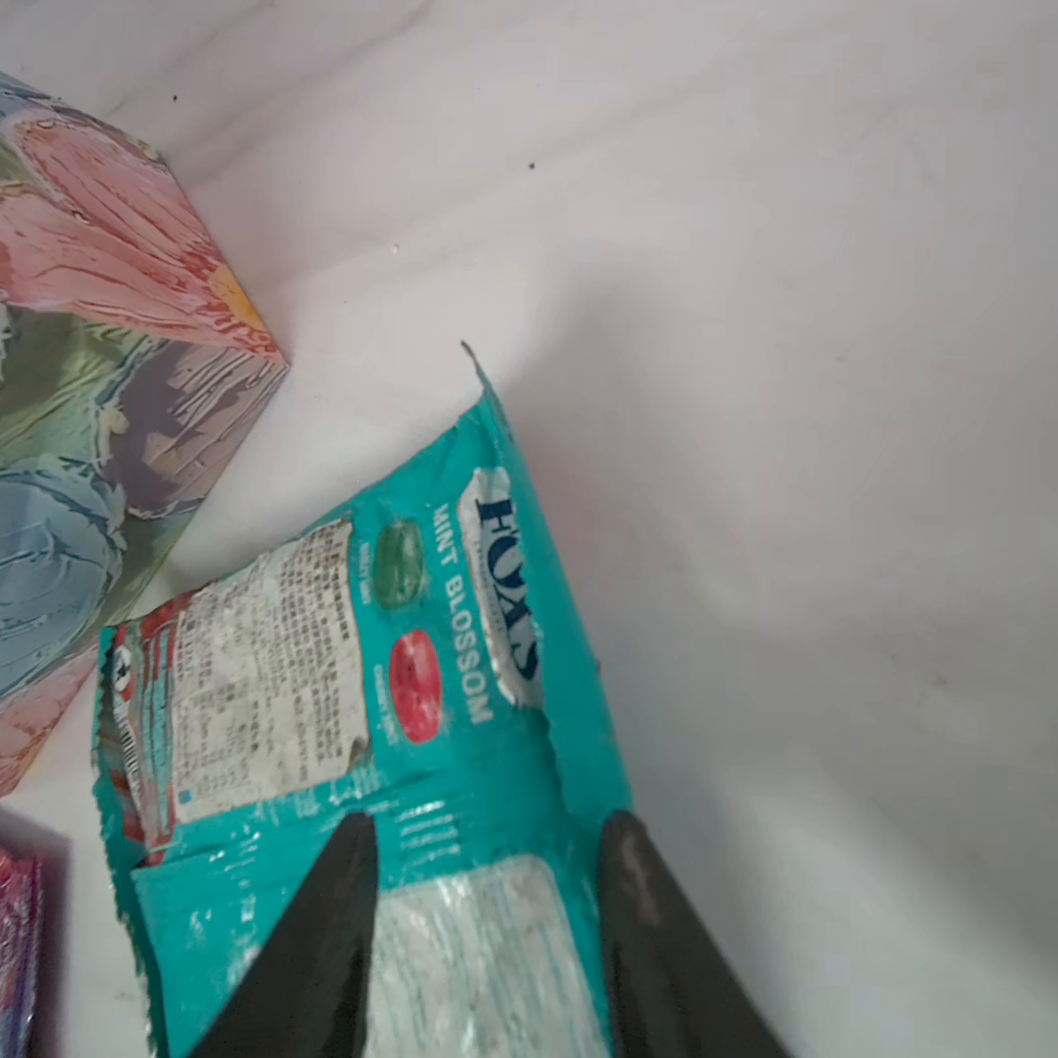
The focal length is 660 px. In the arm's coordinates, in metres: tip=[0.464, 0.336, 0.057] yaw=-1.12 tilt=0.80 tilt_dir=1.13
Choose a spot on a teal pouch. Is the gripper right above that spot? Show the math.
Teal pouch: pixel (377, 675)
Going straight down, the gripper lands at: (490, 839)
Offset right in the image ≈ -0.025 m
Offset up in the image ≈ 0.020 m
Image right, in the arm's axes = (cos(yaw), sin(yaw)) = (cos(-1.12), sin(-1.12)) = (0.436, -0.900)
Image up, in the arm's axes = (-sin(yaw), cos(yaw)) = (0.900, 0.436)
Move = offset right · image right + offset up · image up = -0.025 · (0.436, -0.900) + 0.020 · (0.900, 0.436) = (0.007, 0.031) m
Goal = tip + move = (0.464, 0.336) + (0.007, 0.031) = (0.471, 0.367) m
Distance to move = √(0.007² + 0.031²) = 0.032 m
Lined up (within 0.02 m)? 0.032 ≥ 0.02, so no
